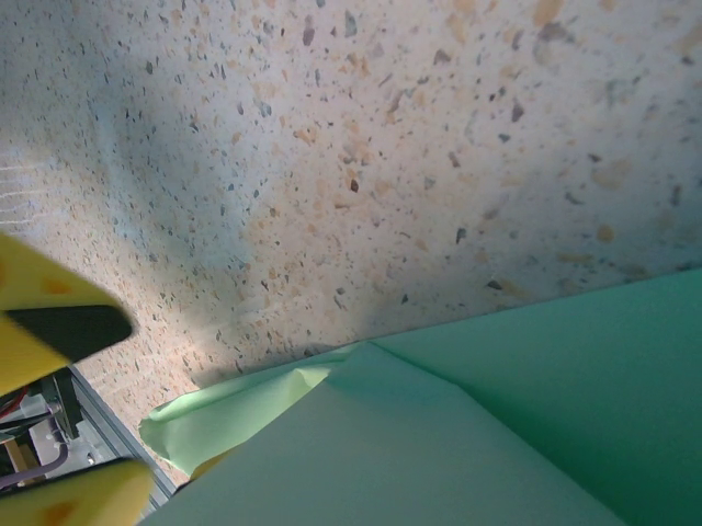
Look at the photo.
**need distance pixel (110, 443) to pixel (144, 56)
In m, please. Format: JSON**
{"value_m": 0.273}

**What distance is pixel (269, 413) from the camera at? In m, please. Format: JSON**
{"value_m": 0.109}

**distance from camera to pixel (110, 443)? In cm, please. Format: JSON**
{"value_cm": 29.1}

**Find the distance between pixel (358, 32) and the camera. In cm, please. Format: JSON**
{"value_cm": 6.8}

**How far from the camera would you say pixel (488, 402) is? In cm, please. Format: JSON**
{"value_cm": 6.7}

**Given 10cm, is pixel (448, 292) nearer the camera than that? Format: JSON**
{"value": true}

